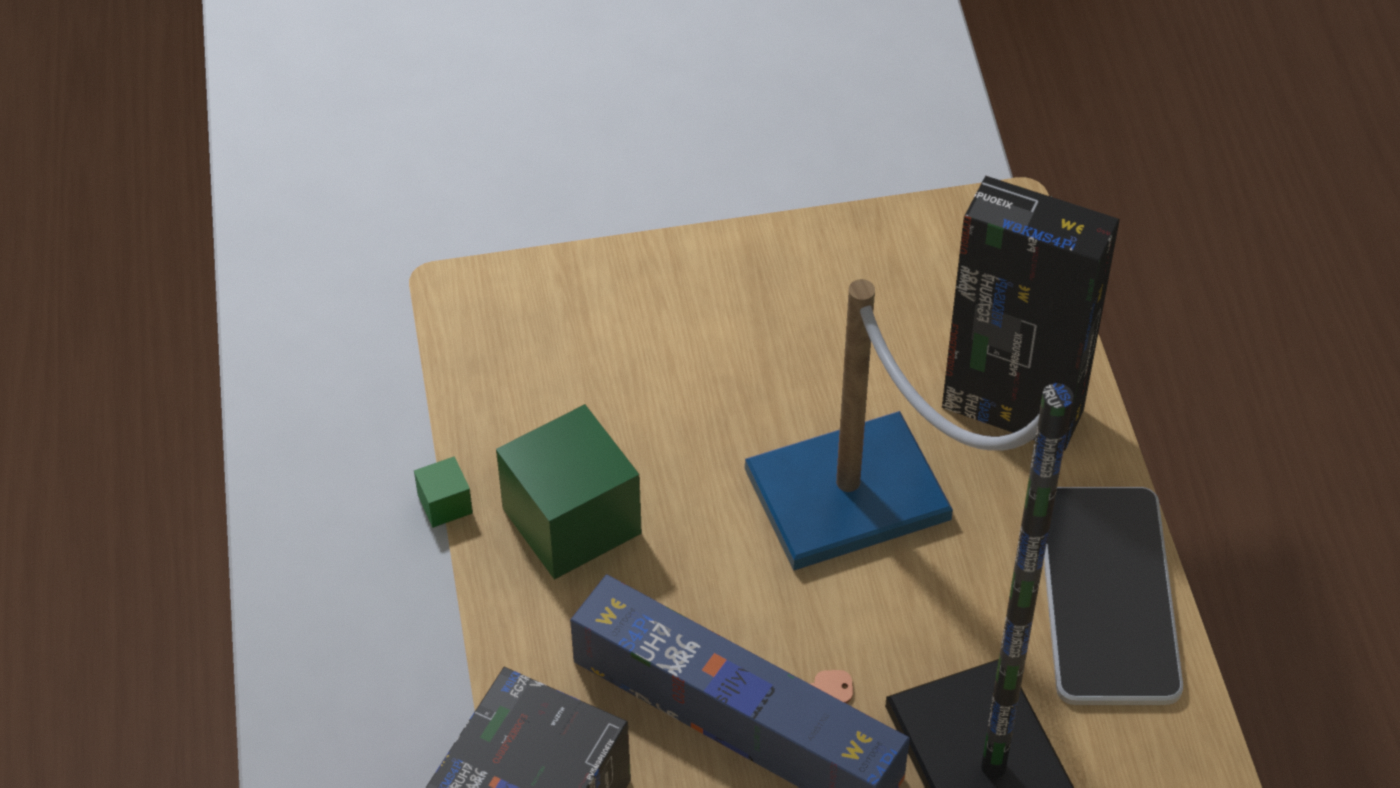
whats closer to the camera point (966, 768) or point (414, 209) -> point (966, 768)
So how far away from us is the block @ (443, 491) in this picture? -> 154 centimetres
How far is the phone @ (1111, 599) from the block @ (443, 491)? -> 40 centimetres
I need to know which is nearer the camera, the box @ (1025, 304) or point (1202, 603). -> the box @ (1025, 304)
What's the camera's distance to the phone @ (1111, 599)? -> 151 centimetres
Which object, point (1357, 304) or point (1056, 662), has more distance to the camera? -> point (1357, 304)
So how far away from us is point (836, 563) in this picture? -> 154 centimetres
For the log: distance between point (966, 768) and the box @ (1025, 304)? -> 27 centimetres
